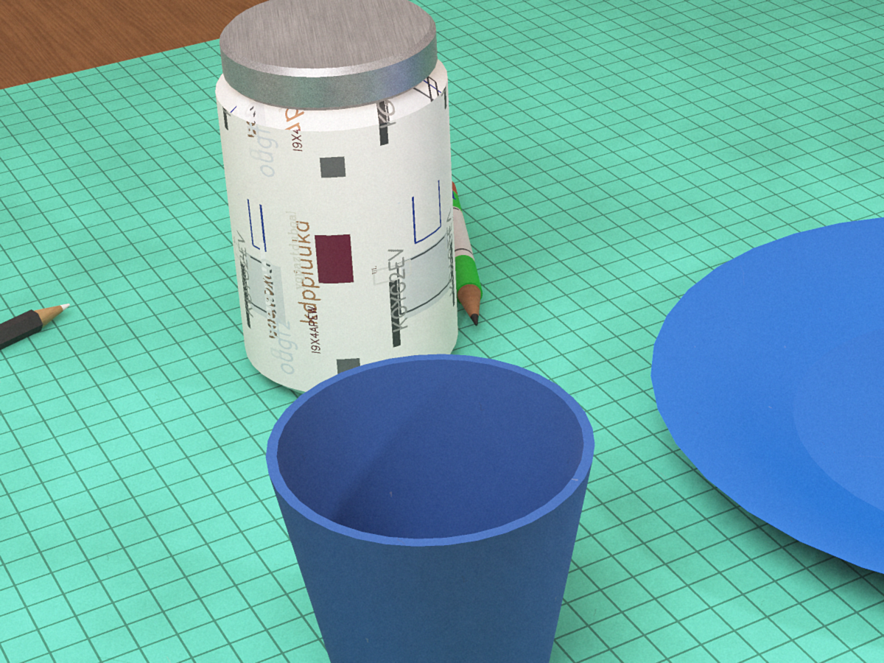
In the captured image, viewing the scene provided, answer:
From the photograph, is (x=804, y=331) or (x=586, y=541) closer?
(x=586, y=541)

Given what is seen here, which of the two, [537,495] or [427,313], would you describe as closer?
[537,495]

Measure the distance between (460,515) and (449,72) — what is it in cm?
40.4

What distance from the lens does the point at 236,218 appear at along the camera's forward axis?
627 millimetres

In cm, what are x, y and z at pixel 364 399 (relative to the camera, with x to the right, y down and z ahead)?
(-2.3, 2.0, 52.0)

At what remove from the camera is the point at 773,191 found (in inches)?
30.51

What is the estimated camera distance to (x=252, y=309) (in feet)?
2.109

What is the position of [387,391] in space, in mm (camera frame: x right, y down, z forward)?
(-16, 18, 522)

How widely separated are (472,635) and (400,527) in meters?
0.073

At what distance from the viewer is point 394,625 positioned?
1.541 ft

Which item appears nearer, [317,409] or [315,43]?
[317,409]

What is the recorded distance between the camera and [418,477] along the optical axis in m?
0.535

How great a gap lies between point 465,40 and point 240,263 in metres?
0.331

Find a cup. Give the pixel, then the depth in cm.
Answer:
(433,482), 53.6 cm

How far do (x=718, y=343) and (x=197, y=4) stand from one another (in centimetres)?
241.9

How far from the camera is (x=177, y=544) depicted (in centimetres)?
58.1

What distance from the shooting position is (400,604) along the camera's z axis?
1.520 ft

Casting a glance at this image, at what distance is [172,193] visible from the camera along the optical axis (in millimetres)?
795
